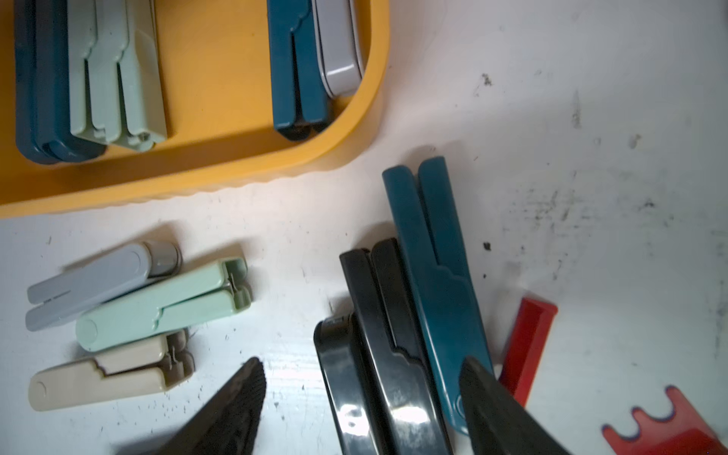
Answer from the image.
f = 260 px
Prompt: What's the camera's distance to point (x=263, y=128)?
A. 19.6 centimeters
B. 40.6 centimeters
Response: A

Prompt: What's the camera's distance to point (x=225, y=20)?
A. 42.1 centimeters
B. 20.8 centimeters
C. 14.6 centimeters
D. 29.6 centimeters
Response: B

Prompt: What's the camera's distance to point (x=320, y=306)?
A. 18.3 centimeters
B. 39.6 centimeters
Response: A

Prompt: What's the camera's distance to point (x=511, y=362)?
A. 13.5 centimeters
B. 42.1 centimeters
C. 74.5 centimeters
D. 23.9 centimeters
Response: A

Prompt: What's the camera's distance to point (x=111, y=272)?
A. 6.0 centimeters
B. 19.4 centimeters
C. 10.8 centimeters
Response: B

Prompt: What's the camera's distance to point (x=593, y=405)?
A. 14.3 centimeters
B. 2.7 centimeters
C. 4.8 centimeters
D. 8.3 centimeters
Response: A

